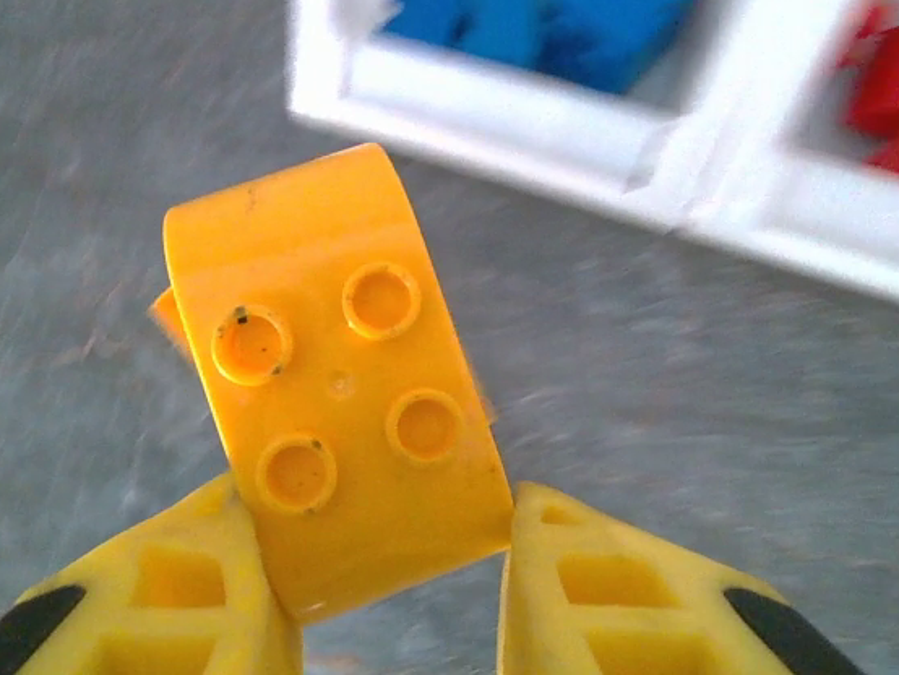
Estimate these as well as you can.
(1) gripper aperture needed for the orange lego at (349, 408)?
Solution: 3.1 centimeters or so.
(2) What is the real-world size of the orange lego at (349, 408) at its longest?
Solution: I'd guess 5.5 centimeters.
